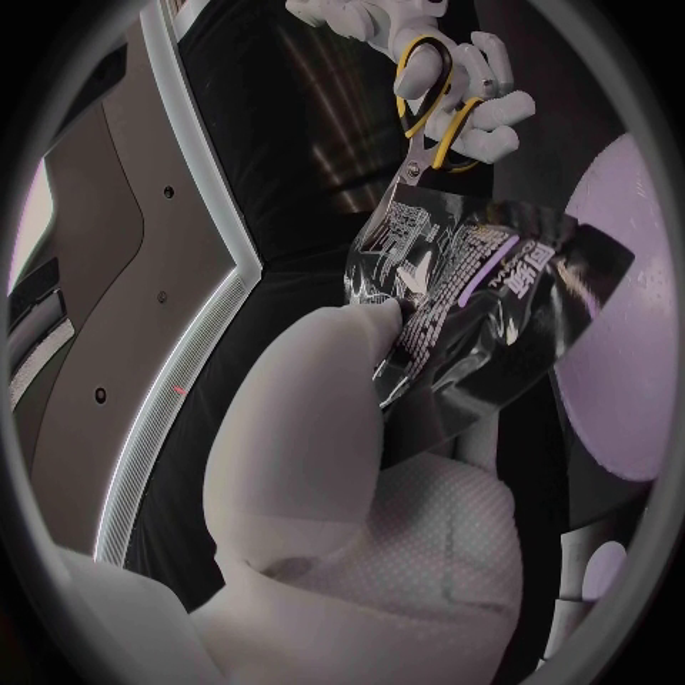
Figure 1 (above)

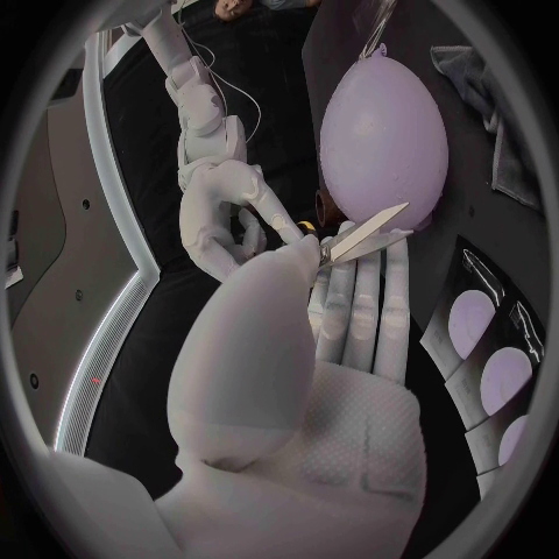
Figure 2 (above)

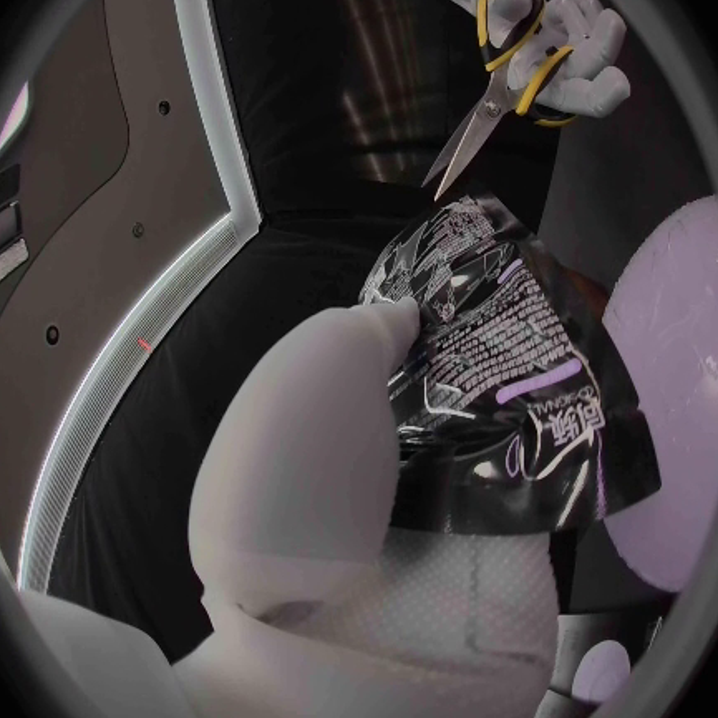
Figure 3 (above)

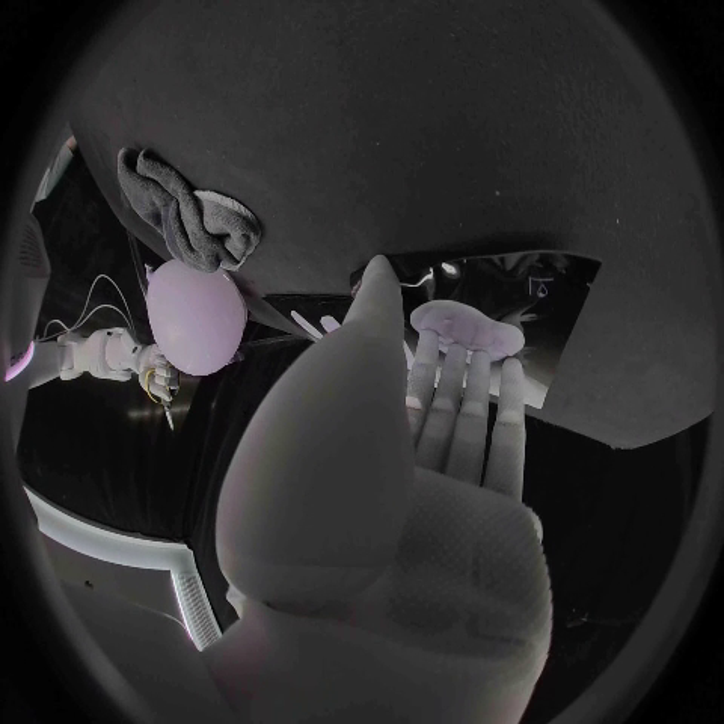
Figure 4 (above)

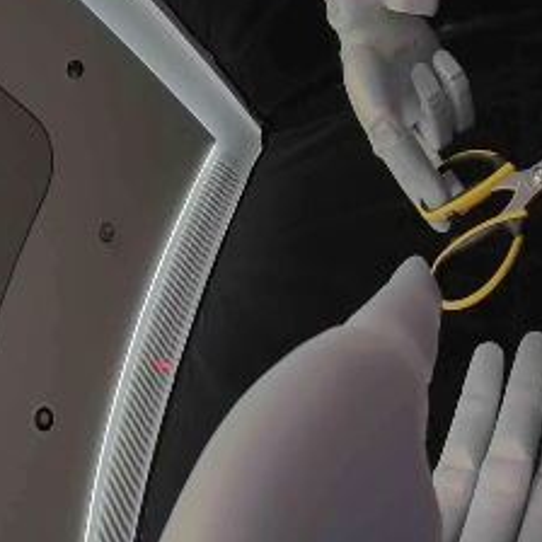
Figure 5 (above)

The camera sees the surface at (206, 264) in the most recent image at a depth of 161 centimeters.
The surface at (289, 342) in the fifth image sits 97 centimeters from the camera.
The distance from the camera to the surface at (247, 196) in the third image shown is 129 centimeters.
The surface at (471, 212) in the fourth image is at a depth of 7 centimeters.
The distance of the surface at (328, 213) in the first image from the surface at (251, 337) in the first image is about 85 centimeters.
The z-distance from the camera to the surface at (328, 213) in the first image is 122 centimeters.
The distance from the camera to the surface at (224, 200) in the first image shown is 116 centimeters.
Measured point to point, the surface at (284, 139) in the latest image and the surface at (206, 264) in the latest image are 62 centimeters apart.
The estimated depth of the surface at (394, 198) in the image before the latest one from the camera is 8 centimeters.
